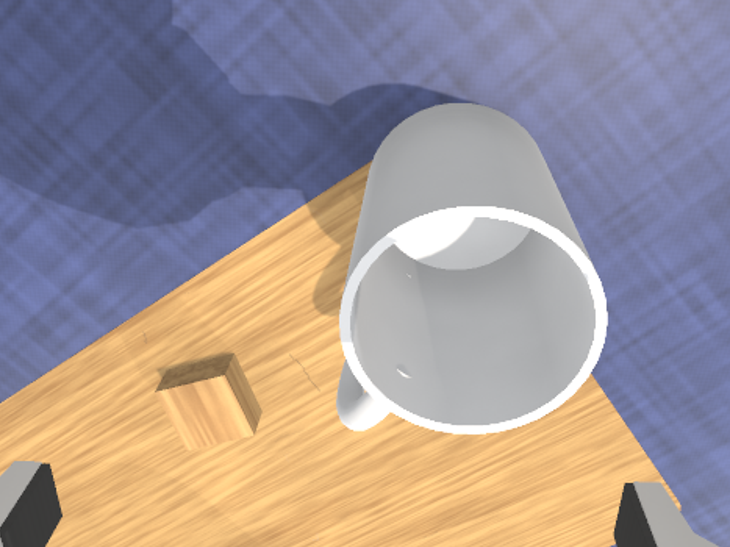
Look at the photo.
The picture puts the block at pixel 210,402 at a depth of 32.2cm.
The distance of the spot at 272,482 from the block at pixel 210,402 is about 6.7cm.
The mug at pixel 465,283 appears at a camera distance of 28.6cm.
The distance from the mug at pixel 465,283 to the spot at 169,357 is 14.2cm.
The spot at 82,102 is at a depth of 28.1cm.
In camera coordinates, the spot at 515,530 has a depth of 36.8cm.
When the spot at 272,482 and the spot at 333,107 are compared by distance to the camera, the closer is the spot at 333,107.
